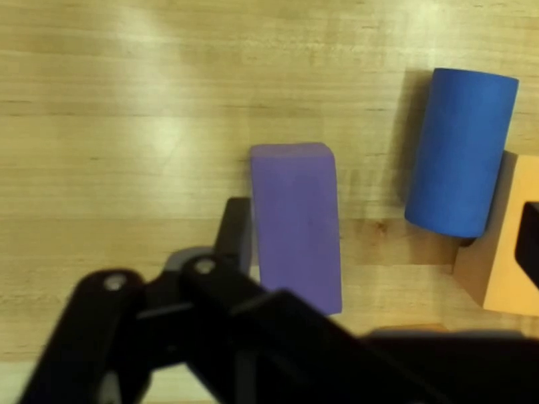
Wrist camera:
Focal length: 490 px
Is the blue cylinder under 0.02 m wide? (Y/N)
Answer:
N
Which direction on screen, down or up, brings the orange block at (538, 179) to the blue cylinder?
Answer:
up
